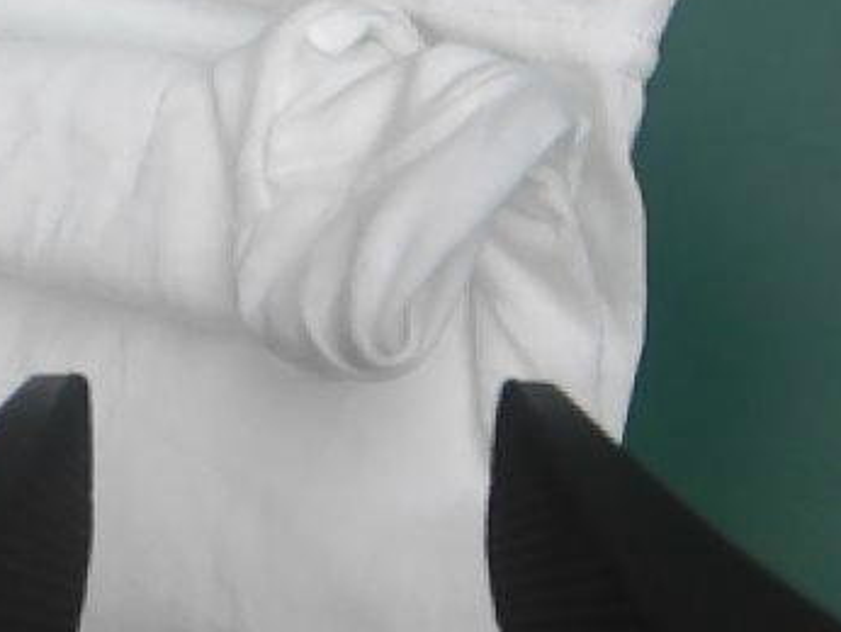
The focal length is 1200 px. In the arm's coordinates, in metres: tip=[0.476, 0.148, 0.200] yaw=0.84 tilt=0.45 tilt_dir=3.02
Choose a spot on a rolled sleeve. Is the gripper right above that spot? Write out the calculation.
Rolled sleeve: at (392, 217)
Where the gripper would land: (379, 375)
Gap right in the image: about 0.001 m
Gap up in the image: about 0.023 m
Image right, in the arm's axes = (cos(yaw), sin(yaw)) = (cos(0.84), sin(0.84)) = (0.667, 0.745)
Image up, in the arm's axes = (-sin(yaw), cos(yaw)) = (-0.745, 0.667)
Move = gap right * image right + gap up * image up = 0.001 * (0.667, 0.745) + 0.023 * (-0.745, 0.667) = (-0.016, 0.016) m
Goal = tip + move = (0.476, 0.148) + (-0.016, 0.016) = (0.460, 0.164) m
Distance to move = sqrt((-0.016)^2 + 0.016^2) = 0.023 m
Lined up (within 0.02 m)? 0.023 >= 0.02, so no
